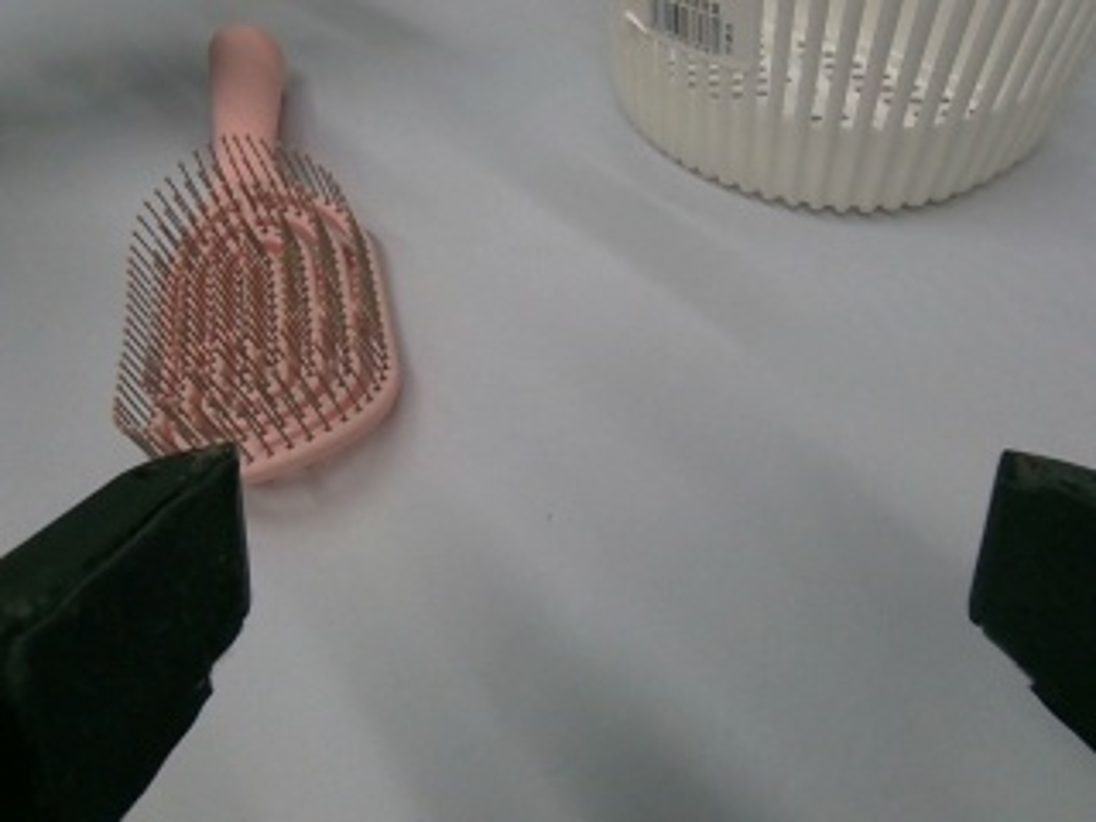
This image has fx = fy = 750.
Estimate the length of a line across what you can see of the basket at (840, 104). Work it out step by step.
True size: about 12.8 cm
Edges: (621, 106), (1060, 106)
Apparent size = 1060 - 621 = 439 px
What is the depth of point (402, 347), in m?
0.22
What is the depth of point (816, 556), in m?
0.16
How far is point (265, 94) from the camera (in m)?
0.28
